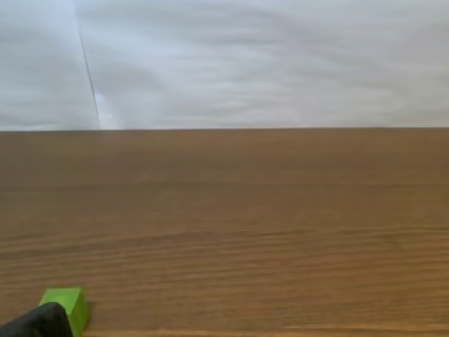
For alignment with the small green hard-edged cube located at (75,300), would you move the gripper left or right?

left

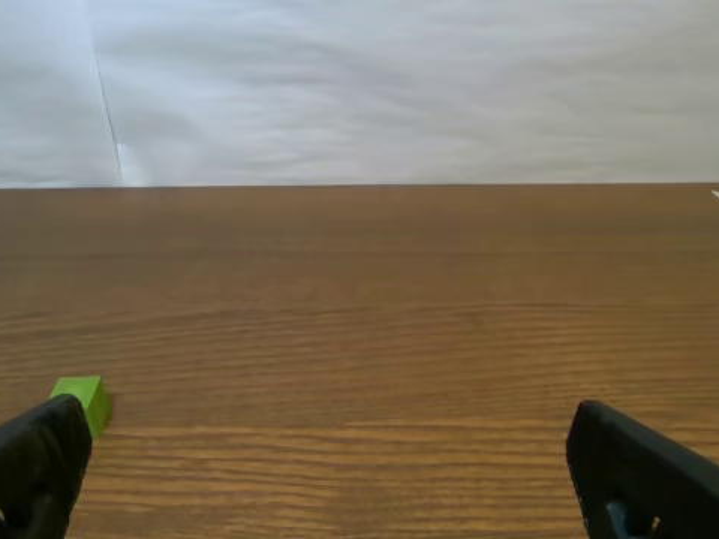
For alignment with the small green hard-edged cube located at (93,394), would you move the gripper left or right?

left

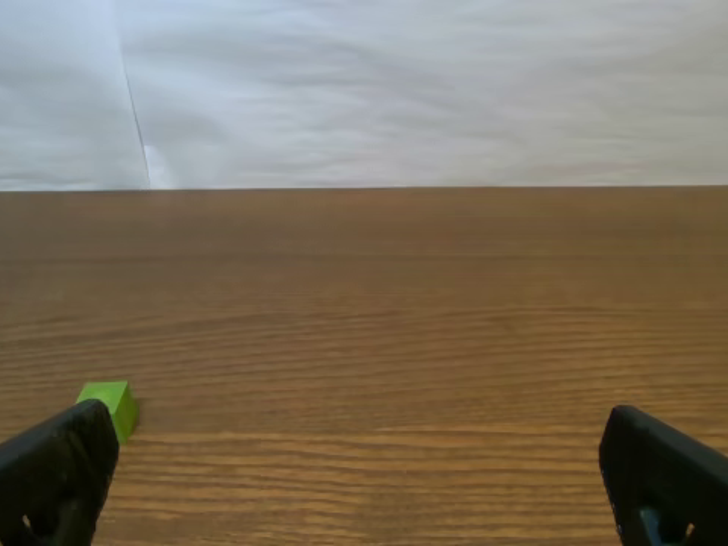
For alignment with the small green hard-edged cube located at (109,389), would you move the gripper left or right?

left

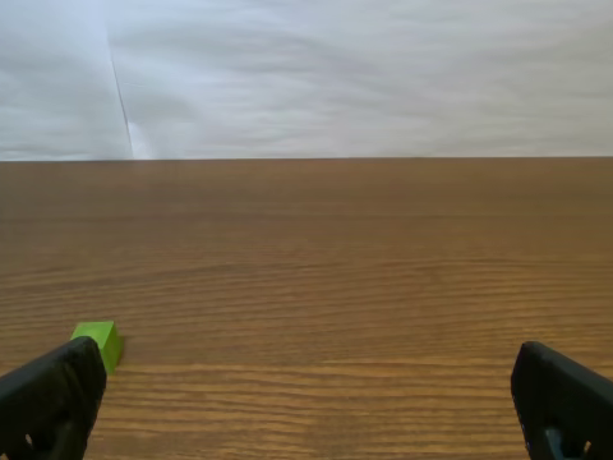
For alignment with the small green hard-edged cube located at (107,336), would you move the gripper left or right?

left

